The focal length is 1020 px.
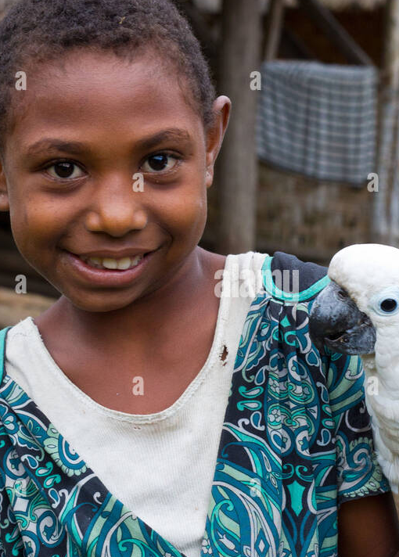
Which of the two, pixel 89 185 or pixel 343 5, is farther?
pixel 343 5

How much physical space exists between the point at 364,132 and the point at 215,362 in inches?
228

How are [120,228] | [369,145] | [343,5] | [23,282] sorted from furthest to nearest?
[343,5]
[369,145]
[23,282]
[120,228]

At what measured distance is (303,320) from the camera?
1.50m

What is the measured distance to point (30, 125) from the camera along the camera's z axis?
4.60ft

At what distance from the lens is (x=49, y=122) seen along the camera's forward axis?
4.52ft

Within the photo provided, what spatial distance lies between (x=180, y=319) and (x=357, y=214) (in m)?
5.77

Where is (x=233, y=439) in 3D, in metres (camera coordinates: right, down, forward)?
(0.05, 0.23, 1.47)

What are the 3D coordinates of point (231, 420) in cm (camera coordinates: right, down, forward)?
(5, 21, 148)

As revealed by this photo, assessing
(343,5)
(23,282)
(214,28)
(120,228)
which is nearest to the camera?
(120,228)

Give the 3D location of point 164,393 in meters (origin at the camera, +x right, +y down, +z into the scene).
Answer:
(-0.05, 0.17, 1.50)

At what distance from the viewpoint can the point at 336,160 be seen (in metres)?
7.24

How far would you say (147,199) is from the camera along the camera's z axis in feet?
4.57

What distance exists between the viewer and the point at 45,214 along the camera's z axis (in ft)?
4.59

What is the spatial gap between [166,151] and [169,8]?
252 millimetres

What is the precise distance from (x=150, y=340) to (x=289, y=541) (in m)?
0.36

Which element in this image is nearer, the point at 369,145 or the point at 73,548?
the point at 73,548

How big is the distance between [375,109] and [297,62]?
31.5 inches

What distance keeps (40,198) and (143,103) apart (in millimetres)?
191

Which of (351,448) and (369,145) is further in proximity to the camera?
(369,145)

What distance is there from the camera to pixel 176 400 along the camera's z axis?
149 cm

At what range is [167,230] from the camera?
142 cm

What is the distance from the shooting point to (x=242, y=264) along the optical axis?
1.57 meters
